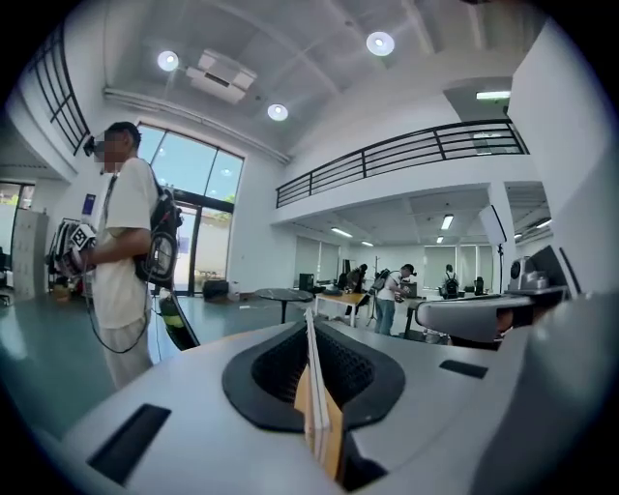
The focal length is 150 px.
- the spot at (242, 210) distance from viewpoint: 380 cm
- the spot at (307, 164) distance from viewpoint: 376 cm
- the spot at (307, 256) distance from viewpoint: 562 cm
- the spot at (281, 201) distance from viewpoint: 433 cm
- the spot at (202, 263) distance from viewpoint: 327 cm
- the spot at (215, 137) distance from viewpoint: 303 cm
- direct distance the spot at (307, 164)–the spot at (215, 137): 274 cm
